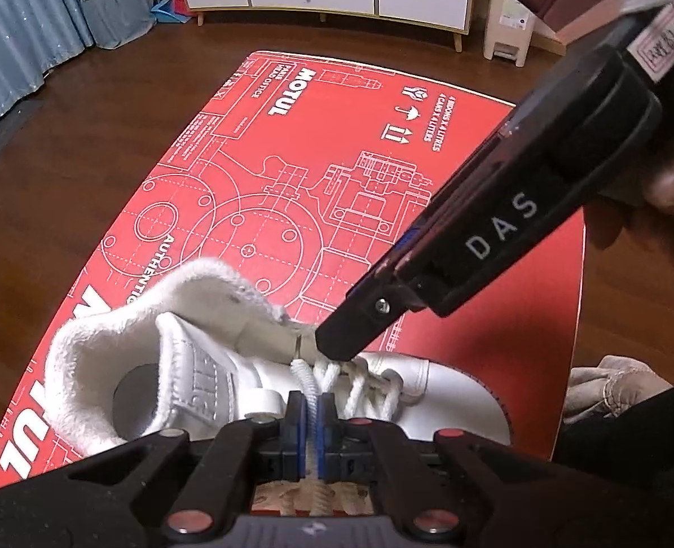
Camera distance of the point at (264, 449), in mm? Just the number. 100
Who's closer to the camera, the point at (154, 22) or the point at (414, 319)? point at (414, 319)
What's the 3D distance the point at (69, 143) to the point at (414, 319), in mm? Just the number. 1759
camera to the point at (471, 145) distance pls
I need it in mm. Just the number. 370
